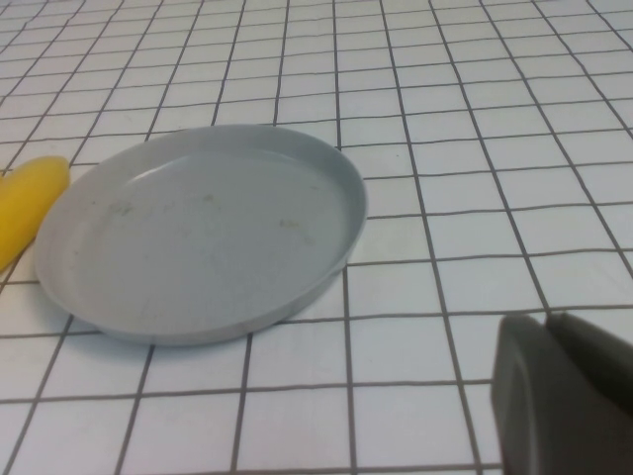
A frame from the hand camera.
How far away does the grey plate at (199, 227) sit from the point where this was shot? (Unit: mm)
Close to 342 mm.
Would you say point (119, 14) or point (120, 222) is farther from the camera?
Point (119, 14) sits farther back.
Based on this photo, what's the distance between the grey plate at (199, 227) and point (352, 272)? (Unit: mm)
96 mm or so.
